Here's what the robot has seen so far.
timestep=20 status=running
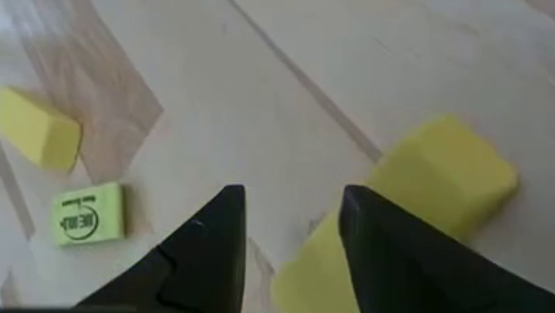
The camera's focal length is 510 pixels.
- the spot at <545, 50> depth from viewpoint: 9.9 centimeters.
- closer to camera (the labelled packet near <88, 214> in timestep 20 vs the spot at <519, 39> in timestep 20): The spot at <519, 39> in timestep 20.
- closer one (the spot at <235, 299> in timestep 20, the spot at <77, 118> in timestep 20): The spot at <235, 299> in timestep 20.
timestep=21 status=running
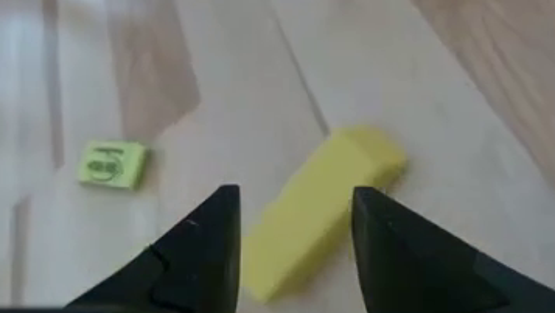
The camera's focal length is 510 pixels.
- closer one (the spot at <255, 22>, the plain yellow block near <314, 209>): The plain yellow block near <314, 209>.
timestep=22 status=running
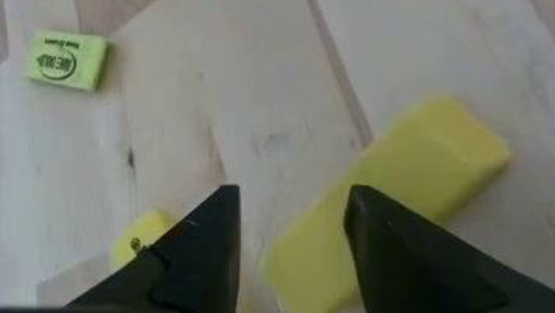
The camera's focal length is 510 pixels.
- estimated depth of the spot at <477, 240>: 11.1 centimeters.
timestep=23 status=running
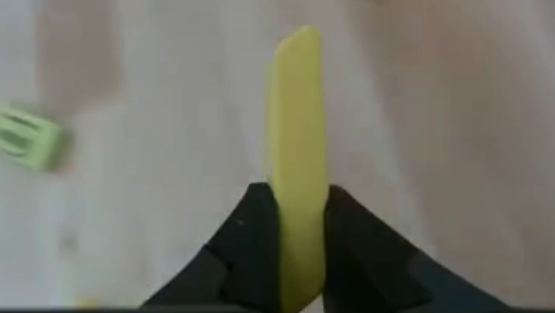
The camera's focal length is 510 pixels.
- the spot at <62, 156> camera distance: 19.5 centimeters.
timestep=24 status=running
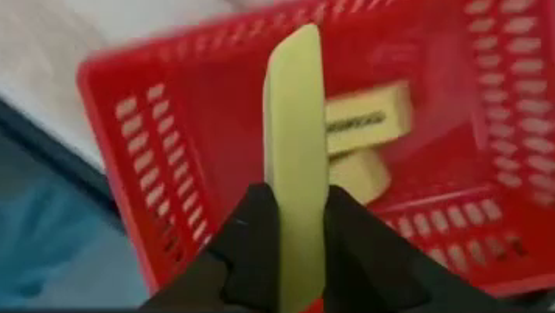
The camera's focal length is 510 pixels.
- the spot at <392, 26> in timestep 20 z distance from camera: 11.9 centimeters.
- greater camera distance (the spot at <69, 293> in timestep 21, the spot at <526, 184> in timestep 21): The spot at <69, 293> in timestep 21.
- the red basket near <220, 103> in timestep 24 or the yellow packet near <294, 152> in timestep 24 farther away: The red basket.
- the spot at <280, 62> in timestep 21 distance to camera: 18.8 centimeters.
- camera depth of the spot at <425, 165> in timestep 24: 21.6 centimeters.
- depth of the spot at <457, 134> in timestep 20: 10.8 centimeters.
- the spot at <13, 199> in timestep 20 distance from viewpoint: 22.8 centimeters.
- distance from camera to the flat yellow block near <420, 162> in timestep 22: 11.3 centimeters.
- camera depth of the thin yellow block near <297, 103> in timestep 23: 11.3 centimeters.
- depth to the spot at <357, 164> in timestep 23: 14.0 centimeters.
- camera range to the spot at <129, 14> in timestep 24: 21.0 centimeters.
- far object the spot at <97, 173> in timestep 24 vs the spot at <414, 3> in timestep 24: The spot at <97, 173> in timestep 24.
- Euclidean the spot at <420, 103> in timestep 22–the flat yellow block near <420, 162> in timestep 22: 1.4 centimeters.
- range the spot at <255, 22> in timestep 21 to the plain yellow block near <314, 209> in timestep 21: 9.3 centimeters.
